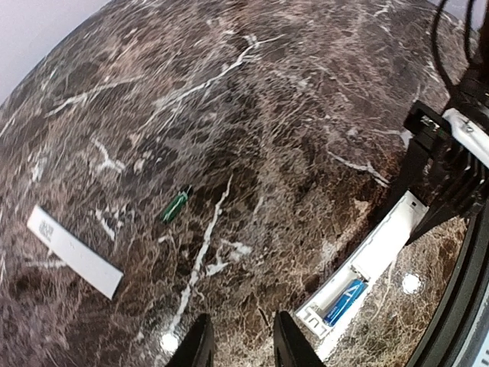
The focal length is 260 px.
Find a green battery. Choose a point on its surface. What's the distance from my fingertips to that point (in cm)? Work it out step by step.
Where the fingertips would meet: at (244, 323), depth ≈ 9.2 cm
Green battery: at (172, 210), depth ≈ 23.1 cm
Ahead = object depth − fingertip depth = 23.1 − 9.2 = 13.9 cm
Right of the fingertips ≈ -6.2 cm
Down from the fingertips ≈ -3.1 cm
Straight-line distance = √(ahead² + right² + down²) = √(13.9² + (-6.2)² + (-3.1)²) = 15.5 cm
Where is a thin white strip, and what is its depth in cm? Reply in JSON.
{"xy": [90, 267], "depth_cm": 22.1}
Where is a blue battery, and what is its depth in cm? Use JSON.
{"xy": [357, 286], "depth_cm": 17.8}
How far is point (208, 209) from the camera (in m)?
0.237
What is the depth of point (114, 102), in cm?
29.6
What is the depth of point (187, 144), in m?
0.264
